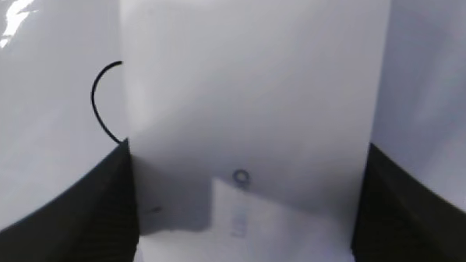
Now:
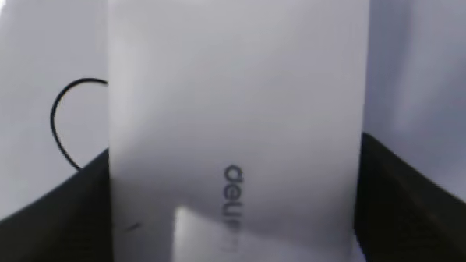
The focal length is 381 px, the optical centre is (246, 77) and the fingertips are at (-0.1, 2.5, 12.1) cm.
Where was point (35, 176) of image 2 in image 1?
[78, 148]
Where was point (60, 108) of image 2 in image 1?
[98, 87]
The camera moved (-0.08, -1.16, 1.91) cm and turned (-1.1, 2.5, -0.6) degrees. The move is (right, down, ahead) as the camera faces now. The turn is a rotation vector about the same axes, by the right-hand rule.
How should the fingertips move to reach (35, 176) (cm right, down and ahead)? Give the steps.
In image 1: (78, 148)
Lens distortion: small
Corrected for the turn = (78, 148) rotated by (1.1, -2.5, 0.6) degrees = (58, 140)
Parallax in y = 140 − 176 = -36 px
Pixels from centre = 140 − 77 = 63 px
Depth = (focal length × move down − pixels from centre × move ahead) / parallax = (381 × (-1.16) − 63 × 1.91) / (-36) = (-441.96 − 120.33) / (-36) = -562.29 / (-36) = 15.6 cm
Right of the camera = (x − centre x) × depth / focal length = (35 − 246) × 15.6 / 381 = -8.6 cm
Down from the camera = (y − centre y) × depth / focal length = (176 − 77) × 15.6 / 381 = 4.1 cm
Offset = (right, down, depth) − fingertips = (-8.6, 4.1, 15.6) − (-0.1, 2.5, 12.1) = (-8.5, 1.6, 3.5) cm
Would closing now pinch that exact spot? no
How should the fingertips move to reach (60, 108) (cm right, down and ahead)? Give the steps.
In image 1: (98, 87)
Lens distortion: small
Corrected for the turn = (98, 87) rotated by (1.1, -2.5, 0.6) degrees = (79, 78)
Parallax in y = 78 − 108 = -30 px
Pixels from centre = 78 − 77 = 1 px
Depth = (focal length × move down − pixels from centre × move ahead) / parallax = (381 × (-1.16) − 1 × 1.91) / (-30) = (-441.96 − 1.91) / (-30) = -443.87 / (-30) = 14.8 cm
Right of the camera = (x − centre x) × depth / focal length = (60 − 246) × 14.8 / 381 = -7.2 cm
Down from the camera = (y − centre y) × depth / focal length = (108 − 77) × 14.8 / 381 = 1.2 cm
Offset = (right, down, depth) − fingertips = (-7.2, 1.2, 14.8) − (-0.1, 2.5, 12.1) = (-7.1, -1.3, 2.7) cm
Would closing now pinch that exact spot? no
